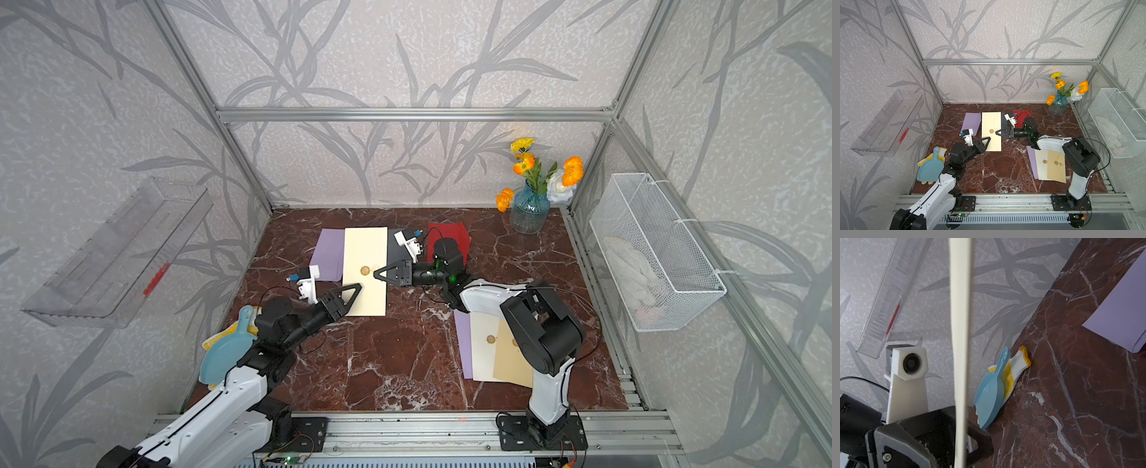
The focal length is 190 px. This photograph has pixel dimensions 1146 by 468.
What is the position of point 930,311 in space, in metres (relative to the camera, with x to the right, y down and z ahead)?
(-0.190, -0.115, 0.567)

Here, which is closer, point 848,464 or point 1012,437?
point 848,464

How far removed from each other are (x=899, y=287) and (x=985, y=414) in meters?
0.407

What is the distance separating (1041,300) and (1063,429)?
0.394 metres

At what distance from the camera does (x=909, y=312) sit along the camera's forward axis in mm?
554

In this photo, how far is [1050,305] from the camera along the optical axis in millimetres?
517

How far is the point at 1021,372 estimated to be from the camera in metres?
0.481

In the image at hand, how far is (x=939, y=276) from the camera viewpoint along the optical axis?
0.542 m

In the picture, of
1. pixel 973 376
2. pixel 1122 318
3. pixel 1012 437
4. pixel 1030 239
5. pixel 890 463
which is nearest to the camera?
pixel 890 463

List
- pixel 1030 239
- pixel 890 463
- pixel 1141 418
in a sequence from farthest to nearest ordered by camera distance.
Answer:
pixel 1030 239
pixel 1141 418
pixel 890 463

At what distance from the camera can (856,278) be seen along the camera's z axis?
0.491 metres

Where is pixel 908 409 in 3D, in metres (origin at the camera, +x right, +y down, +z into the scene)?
(-0.094, 0.059, 0.198)

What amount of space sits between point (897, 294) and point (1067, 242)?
18.82 inches

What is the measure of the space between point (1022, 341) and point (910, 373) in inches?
15.58

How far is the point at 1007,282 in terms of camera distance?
0.588 metres

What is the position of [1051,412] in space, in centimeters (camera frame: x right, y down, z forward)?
(9.8, 9.8, 35.7)

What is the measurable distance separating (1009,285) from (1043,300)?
0.350 feet

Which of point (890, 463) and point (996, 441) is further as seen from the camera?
point (996, 441)

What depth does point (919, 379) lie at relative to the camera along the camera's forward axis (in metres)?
0.208

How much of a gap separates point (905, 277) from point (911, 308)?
7.9 cm

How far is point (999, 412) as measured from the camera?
491mm

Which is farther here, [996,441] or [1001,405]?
[1001,405]

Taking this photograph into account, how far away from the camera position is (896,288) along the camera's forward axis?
524 mm
